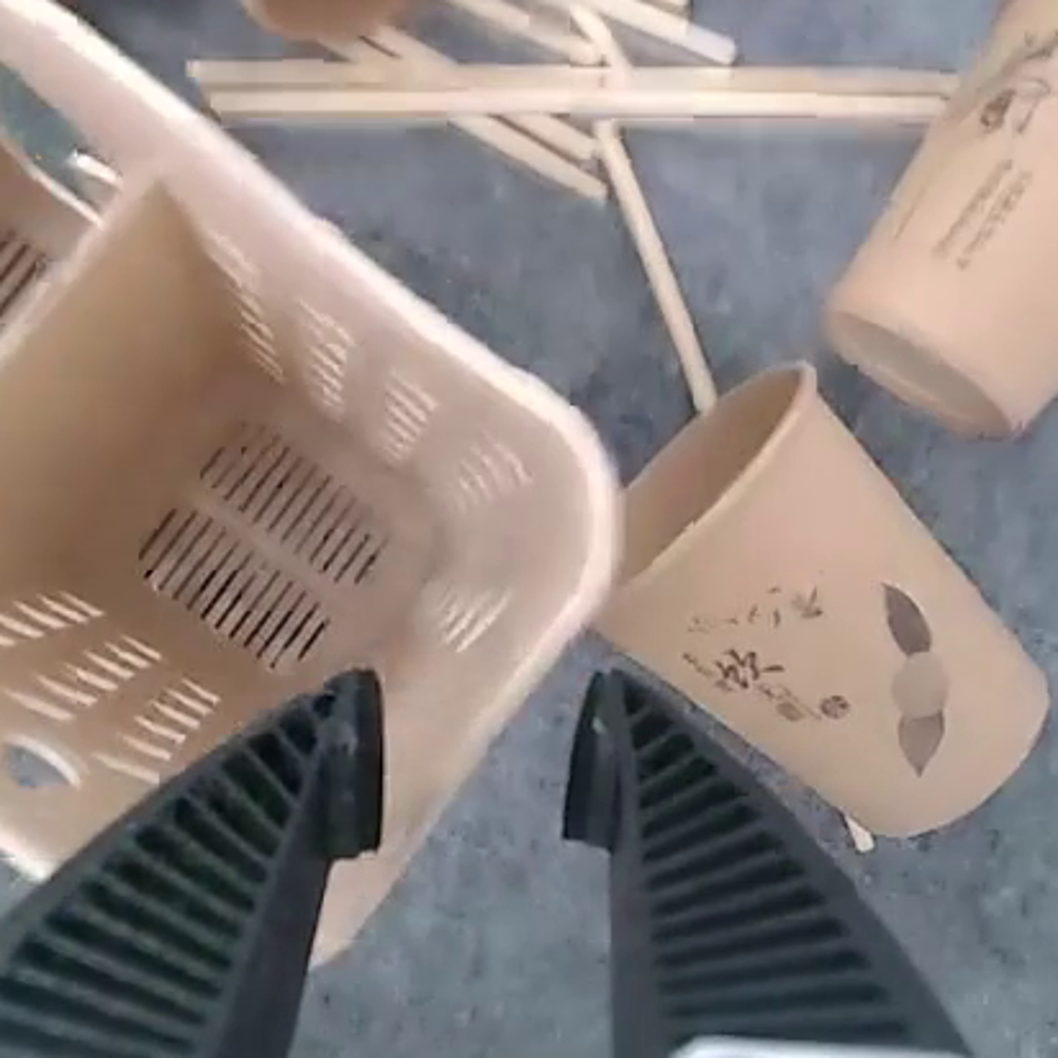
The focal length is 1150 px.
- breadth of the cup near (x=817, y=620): 59 millimeters
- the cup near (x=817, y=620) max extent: 106 millimeters
